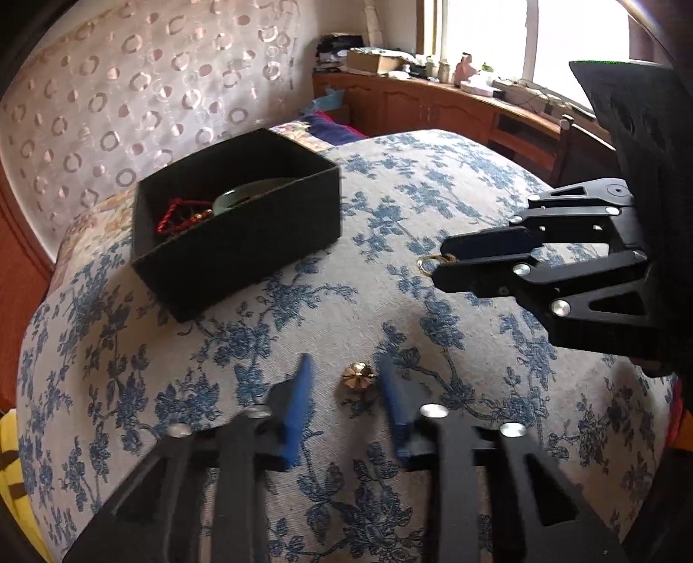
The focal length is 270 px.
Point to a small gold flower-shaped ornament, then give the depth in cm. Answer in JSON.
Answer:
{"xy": [358, 377], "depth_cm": 12.2}

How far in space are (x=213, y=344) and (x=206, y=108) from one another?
2.017 metres

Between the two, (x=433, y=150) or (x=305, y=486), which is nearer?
(x=305, y=486)

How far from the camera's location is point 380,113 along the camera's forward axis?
1.400 meters

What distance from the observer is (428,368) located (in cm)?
12.8

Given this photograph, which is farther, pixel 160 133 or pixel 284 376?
pixel 160 133

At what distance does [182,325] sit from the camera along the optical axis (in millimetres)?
145

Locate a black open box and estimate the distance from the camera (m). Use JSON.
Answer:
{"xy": [234, 230], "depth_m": 0.127}

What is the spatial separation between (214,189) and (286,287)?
0.431 ft

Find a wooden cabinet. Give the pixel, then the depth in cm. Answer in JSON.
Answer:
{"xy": [432, 108], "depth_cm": 110.9}

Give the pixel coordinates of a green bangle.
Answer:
[242,193]

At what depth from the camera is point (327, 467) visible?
100mm

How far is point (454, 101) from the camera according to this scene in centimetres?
98.0

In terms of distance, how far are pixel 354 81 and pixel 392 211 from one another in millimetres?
1802

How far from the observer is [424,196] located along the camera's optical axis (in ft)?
0.724

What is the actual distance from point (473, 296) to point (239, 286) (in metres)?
0.146

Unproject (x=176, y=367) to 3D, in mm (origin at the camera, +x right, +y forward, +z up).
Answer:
(-99, 128, -42)

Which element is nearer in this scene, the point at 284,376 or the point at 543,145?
the point at 284,376

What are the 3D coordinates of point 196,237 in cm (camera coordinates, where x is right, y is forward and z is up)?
(-7.4, 11.5, 2.9)

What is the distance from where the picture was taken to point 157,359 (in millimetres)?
130

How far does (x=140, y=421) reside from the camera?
0.345ft
